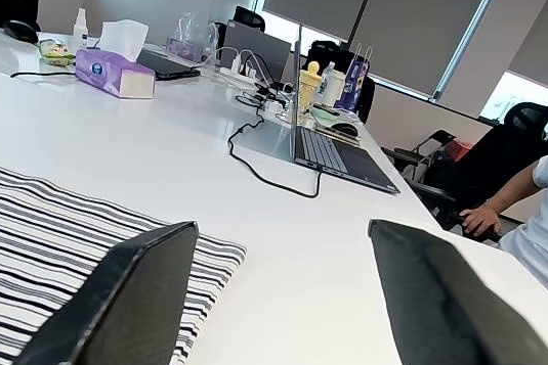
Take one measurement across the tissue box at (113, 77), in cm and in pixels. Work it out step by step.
Real size ≈ 7.4 cm
Edge pixels: (107, 91), (122, 57)
Size in the image = sqrt((122 - 107)^2 + (91 - 57)^2) = 37 px
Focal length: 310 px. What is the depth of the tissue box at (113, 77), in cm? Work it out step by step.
Distance from the camera = focal length * real size / size in the image = 310 * 7.4 / 37 = 62.0 cm
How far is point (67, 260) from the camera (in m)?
0.24
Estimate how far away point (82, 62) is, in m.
0.63
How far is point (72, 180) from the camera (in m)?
0.33
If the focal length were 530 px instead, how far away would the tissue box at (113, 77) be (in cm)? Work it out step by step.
Distance from the camera = focal length * real size / size in the image = 530 * 7.4 / 37 = 106.0 cm
